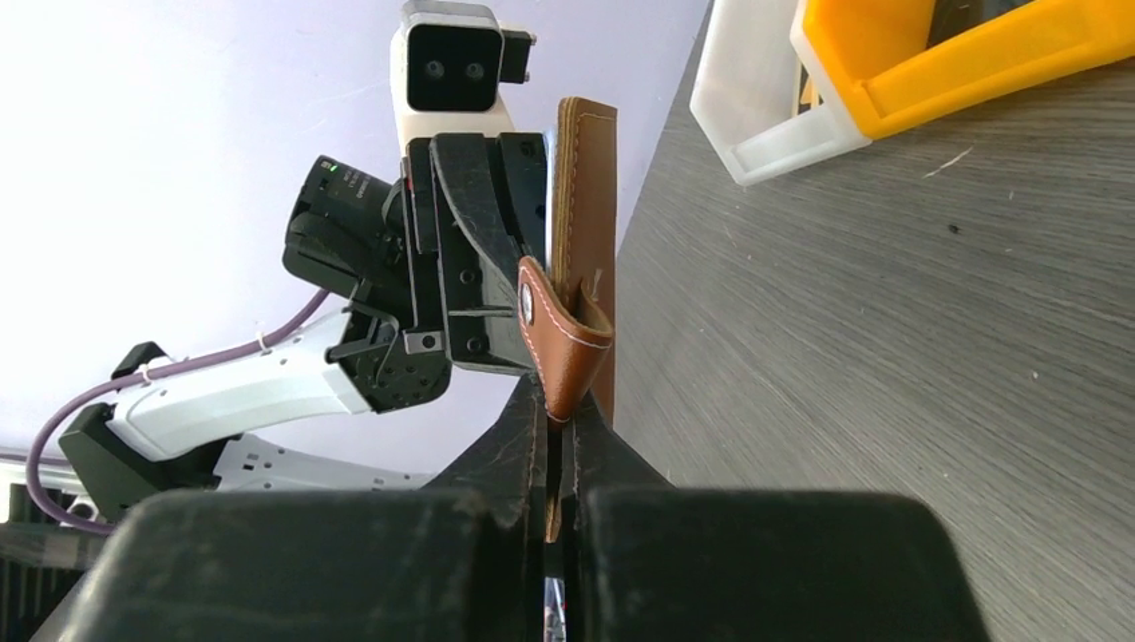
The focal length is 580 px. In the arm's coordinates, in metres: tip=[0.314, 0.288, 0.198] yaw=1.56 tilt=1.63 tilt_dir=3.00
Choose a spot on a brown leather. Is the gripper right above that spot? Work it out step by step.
Brown leather: at (569, 337)
Where the gripper would land: (1055, 526)
Offset right in the picture ≈ 0.040 m (measured parallel to the ground, though from here the point appears left of the landing spot)
Offset up in the picture ≈ -0.026 m (measured parallel to the ground, though from here the point appears above the landing spot)
Picture right, in the arm's axes = (cos(yaw), sin(yaw)) = (cos(1.56), sin(1.56)) = (0.011, 1.000)
Picture up, in the arm's axes = (-sin(yaw), cos(yaw)) = (-1.000, 0.011)
Move = offset right × picture right + offset up × picture up = 0.040 × (0.011, 1.000) + (-0.026) × (-1.000, 0.011) = (0.026, 0.040) m
Target = tip + move = (0.314, 0.288) + (0.026, 0.040) = (0.340, 0.328) m
Length of the move = √(0.026² + 0.040²) = 0.048 m
Lined up (within 0.02 m)? 0.048 ≥ 0.02, so no
